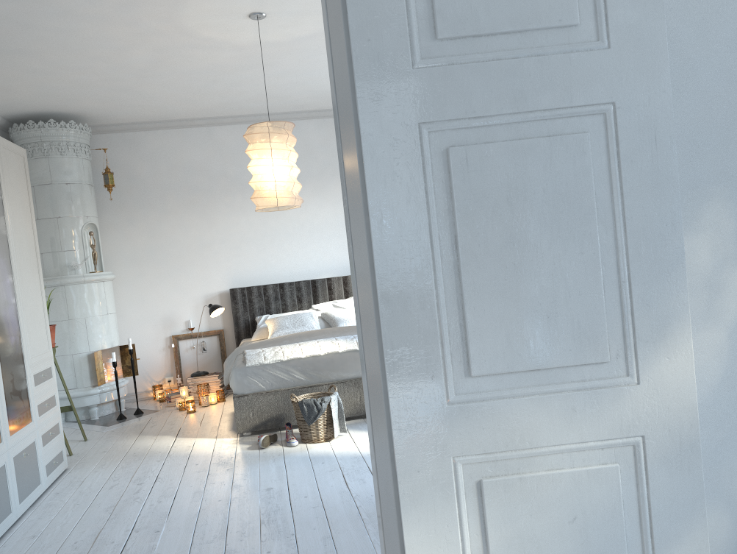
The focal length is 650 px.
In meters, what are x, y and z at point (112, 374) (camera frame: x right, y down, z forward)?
(-2.44, 0.93, 6.19)

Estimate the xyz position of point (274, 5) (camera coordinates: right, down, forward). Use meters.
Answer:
(-0.58, -1.67, 4.05)

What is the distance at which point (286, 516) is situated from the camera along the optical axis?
318cm

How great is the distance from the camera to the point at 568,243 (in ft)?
4.57

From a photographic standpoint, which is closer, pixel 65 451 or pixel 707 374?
pixel 707 374

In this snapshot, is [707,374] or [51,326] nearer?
[707,374]

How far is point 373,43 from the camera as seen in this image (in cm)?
137

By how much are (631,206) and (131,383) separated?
6.25m

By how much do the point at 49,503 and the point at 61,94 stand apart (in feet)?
10.9

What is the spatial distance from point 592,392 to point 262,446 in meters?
3.35

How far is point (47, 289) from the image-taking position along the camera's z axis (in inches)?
232

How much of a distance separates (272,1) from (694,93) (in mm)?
3017

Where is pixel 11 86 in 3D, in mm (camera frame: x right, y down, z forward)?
(-2754, -1467, 5061)

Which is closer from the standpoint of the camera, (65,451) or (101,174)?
(65,451)

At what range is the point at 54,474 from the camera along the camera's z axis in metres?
4.16

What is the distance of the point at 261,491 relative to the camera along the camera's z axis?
141 inches

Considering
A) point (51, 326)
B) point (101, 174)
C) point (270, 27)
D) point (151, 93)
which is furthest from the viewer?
point (101, 174)

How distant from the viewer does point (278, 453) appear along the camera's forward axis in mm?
4270

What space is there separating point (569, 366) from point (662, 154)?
493 millimetres

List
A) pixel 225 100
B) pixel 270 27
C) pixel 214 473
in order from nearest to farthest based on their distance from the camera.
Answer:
pixel 214 473, pixel 270 27, pixel 225 100

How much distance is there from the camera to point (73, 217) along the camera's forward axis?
19.6ft

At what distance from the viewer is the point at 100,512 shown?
11.5ft

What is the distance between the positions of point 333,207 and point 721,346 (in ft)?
18.6
